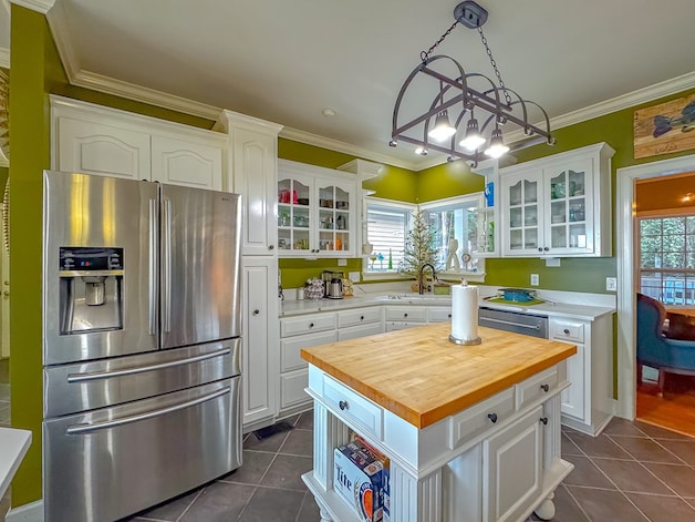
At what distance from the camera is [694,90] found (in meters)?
2.39

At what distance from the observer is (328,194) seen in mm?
3414

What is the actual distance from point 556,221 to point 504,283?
0.90 metres

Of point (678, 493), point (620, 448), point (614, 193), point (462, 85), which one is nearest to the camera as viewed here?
point (462, 85)

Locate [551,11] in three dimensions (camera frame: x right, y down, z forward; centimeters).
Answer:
(110, -134, 172)

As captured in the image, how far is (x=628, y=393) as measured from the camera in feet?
8.97

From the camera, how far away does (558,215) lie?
2.92 meters

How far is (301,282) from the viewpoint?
3467mm

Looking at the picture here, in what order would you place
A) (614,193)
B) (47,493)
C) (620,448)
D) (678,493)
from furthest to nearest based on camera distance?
(614,193) > (620,448) > (678,493) > (47,493)

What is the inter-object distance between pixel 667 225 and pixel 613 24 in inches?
174

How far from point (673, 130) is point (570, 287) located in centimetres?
144

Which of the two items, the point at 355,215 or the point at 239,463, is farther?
the point at 355,215

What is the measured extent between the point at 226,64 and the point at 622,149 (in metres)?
3.26

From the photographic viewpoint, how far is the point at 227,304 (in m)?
2.10

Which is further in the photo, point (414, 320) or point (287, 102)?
point (414, 320)

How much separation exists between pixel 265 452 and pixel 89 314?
4.91ft

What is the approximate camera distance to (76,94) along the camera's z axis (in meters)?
2.32

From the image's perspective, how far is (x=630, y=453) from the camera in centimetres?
228

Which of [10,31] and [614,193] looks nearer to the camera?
[10,31]

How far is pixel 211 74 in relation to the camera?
233 cm

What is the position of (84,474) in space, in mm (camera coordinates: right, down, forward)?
(-1351, 1097, 1641)

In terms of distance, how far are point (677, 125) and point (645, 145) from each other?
0.21 m

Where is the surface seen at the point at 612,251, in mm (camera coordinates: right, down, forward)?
(2296, -86, 2771)
